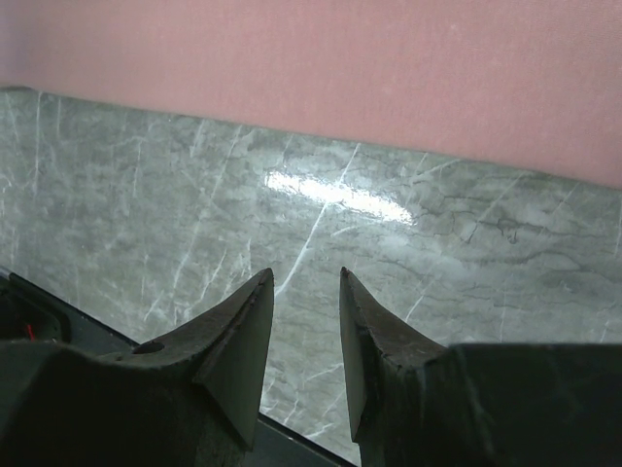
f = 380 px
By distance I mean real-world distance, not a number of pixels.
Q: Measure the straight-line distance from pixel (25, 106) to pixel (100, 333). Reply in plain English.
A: Close to 23.2 cm.
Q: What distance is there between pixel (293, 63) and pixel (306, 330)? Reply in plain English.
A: 16.9 cm or so.
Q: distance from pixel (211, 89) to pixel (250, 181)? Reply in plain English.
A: Roughly 6.2 cm in a straight line.
